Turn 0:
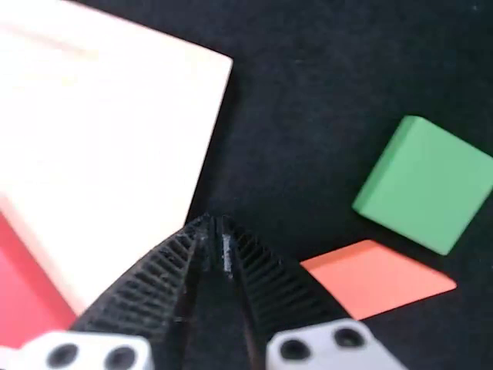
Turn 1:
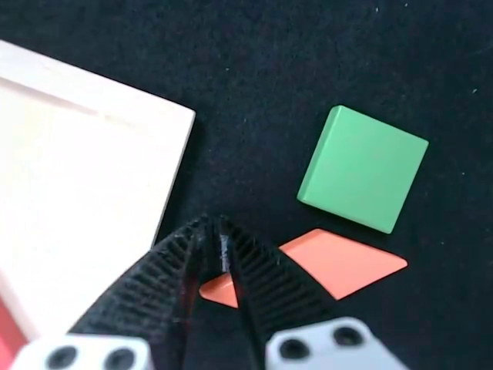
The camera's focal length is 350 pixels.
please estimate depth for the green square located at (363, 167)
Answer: Estimated at 122 mm.
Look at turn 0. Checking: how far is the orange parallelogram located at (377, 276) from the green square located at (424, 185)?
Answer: roughly 35 mm
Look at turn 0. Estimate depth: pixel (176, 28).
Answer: The camera is 106 mm from pixel (176, 28).
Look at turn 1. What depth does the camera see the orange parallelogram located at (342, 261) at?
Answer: Estimated at 126 mm.
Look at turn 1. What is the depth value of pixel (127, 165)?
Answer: That's 122 mm.
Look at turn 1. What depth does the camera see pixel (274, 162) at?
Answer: About 128 mm from the camera.
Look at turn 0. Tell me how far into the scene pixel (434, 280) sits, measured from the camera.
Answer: Around 124 mm.
